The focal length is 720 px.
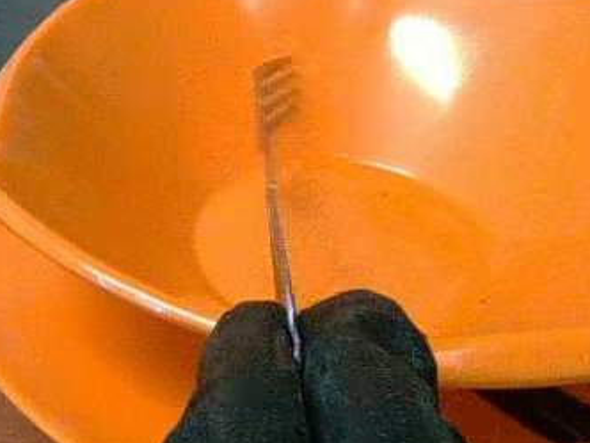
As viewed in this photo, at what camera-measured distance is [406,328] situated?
92mm

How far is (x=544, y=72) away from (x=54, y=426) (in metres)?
0.185

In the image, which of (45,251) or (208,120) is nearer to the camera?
(45,251)

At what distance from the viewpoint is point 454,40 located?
255 mm

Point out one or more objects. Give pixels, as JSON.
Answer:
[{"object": "fork", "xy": [274, 175]}]

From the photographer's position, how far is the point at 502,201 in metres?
0.231

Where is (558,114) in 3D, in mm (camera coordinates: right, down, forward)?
(81, -33, 231)

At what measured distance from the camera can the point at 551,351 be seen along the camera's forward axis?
0.395 feet

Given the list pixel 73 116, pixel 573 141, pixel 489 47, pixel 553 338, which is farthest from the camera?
pixel 489 47

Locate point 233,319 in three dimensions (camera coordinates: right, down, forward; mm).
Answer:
(-8, 13, 95)

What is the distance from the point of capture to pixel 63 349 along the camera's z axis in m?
0.171

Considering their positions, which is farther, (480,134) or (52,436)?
(480,134)

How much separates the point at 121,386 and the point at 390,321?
0.306ft

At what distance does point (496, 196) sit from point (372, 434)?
0.178m

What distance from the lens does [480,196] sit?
0.237m

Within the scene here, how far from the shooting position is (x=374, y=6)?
0.853 feet

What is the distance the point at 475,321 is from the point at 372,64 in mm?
104

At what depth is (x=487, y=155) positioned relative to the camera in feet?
0.791
